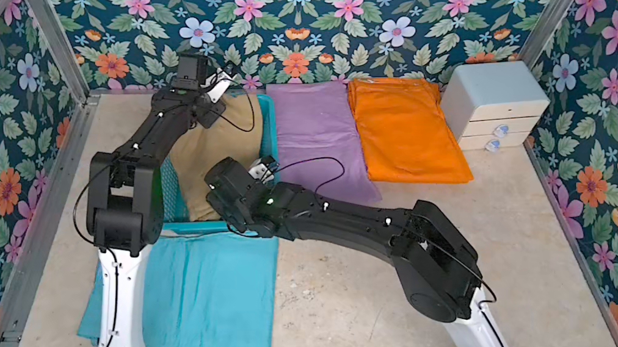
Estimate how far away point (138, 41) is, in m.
1.142
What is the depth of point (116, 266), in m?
0.626
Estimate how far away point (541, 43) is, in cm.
110.4
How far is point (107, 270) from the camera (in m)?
0.628
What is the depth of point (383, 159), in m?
1.047
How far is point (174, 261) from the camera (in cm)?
89.9
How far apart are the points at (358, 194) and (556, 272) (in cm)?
42.7
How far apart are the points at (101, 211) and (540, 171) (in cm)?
103.5
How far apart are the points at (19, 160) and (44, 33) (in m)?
0.311
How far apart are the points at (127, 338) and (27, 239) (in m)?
0.505
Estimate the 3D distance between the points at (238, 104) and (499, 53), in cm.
70.2
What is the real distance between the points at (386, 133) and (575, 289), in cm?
49.6
